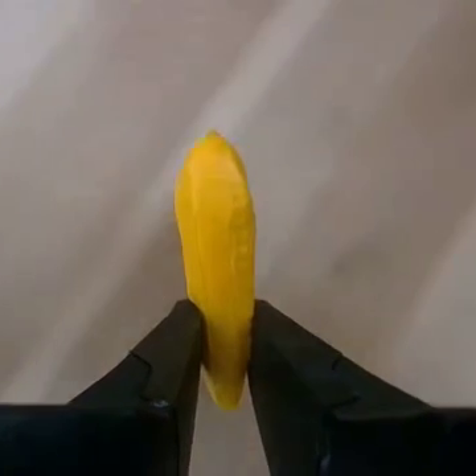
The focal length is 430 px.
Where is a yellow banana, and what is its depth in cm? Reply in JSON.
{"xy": [214, 209], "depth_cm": 9.3}
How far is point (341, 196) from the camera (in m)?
0.14
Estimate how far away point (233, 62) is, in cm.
13.3
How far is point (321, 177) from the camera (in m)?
0.14
